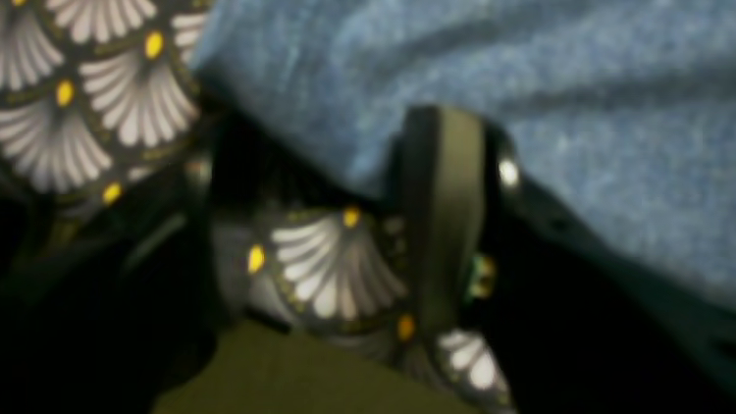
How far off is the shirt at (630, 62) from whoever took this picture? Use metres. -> 0.108
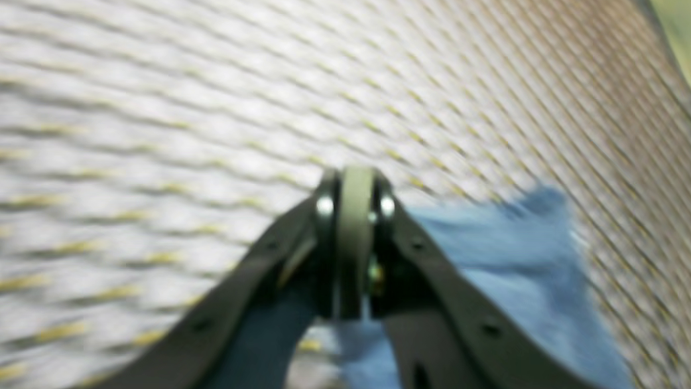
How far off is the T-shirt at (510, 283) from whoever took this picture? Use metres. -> 0.250
